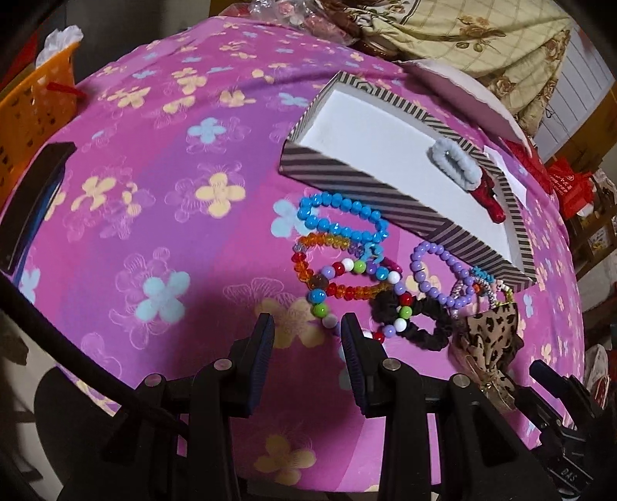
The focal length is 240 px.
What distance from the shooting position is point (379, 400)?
0.065 m

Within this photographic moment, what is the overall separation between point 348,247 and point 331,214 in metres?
0.033

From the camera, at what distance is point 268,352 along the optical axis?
0.333 ft

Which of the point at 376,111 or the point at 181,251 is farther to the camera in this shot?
the point at 376,111

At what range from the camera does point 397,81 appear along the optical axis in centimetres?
42.7

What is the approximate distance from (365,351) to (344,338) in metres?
0.023

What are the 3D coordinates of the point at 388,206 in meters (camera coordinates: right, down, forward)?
(0.066, -0.044, 0.186)

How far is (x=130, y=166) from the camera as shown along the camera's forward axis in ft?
0.521

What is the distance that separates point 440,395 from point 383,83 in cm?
54.5

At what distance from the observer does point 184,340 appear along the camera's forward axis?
12.4cm

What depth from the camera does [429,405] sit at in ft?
0.207

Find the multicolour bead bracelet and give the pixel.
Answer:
(347, 281)

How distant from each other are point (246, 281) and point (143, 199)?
0.110 meters

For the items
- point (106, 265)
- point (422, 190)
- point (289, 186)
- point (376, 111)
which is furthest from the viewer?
point (376, 111)

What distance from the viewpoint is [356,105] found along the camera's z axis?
28.8cm

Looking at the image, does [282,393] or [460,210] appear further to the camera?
[460,210]

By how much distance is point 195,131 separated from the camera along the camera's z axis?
0.193m

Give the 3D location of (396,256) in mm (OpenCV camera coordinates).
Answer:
(74, -3, 193)
